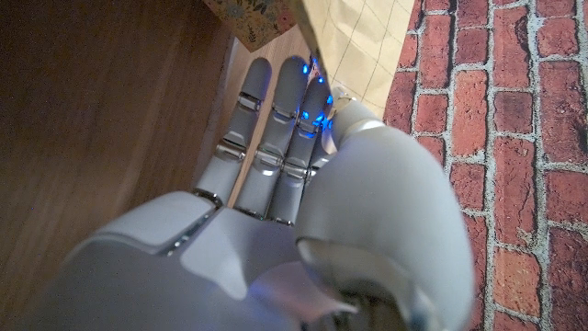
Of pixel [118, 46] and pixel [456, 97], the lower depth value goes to pixel [118, 46].
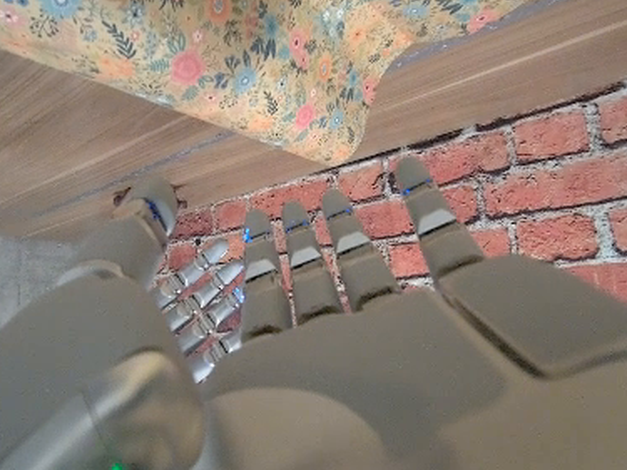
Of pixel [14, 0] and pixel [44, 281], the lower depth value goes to pixel [14, 0].
